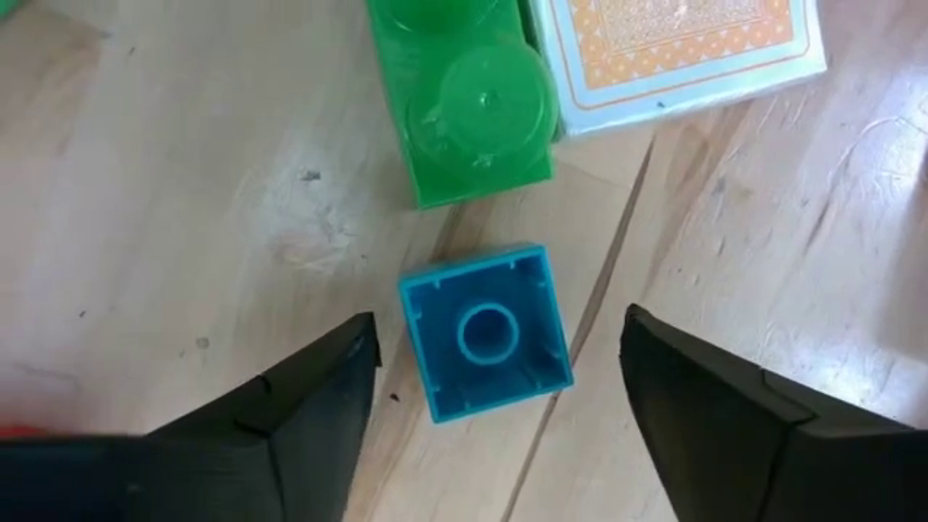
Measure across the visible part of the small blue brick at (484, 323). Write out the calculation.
Physical span ≈ 3.4 cm
Endpoints: (469, 260), (505, 403)
Apparent span = √((505 − 469)² + (403 − 260)²) = 147 px
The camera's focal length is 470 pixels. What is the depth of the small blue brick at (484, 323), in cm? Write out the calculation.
Distance from the camera = focal length × physical span / apparent span = 470 × 3.4 / 147 = 10.9 cm
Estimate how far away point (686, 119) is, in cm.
12.8
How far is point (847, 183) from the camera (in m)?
0.136
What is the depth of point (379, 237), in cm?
12.3
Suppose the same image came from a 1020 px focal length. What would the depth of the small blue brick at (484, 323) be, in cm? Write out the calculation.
Distance from the camera = focal length × physical span / apparent span = 1020 × 3.4 / 147 = 23.6 cm
